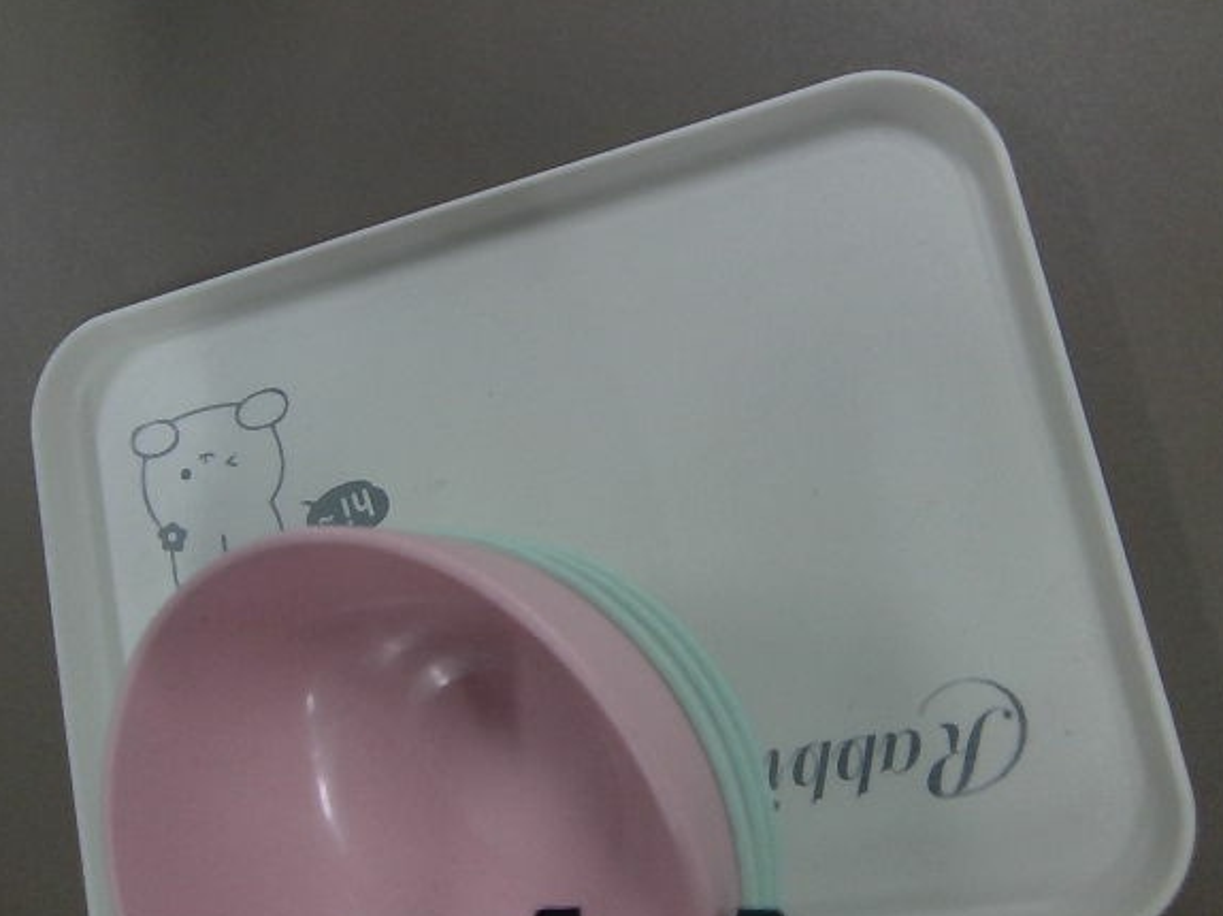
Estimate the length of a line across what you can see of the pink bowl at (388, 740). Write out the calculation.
Real size ≈ 13.0 cm
Edge pixels: (111, 737), (693, 737)
Apparent size = 693 - 111 = 582 px
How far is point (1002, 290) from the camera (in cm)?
25.3
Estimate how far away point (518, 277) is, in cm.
29.2
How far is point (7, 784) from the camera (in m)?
0.329
